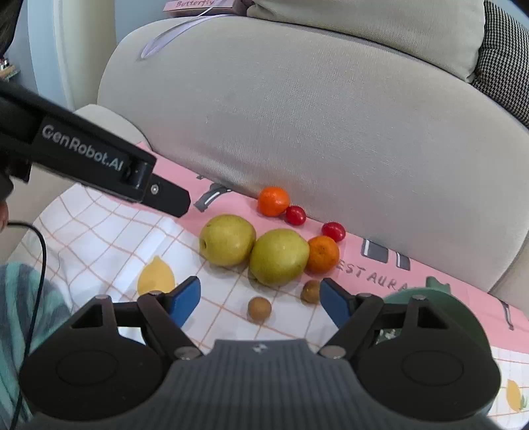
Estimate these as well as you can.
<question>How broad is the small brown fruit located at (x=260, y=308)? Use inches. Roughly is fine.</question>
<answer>Around 1 in.</answer>
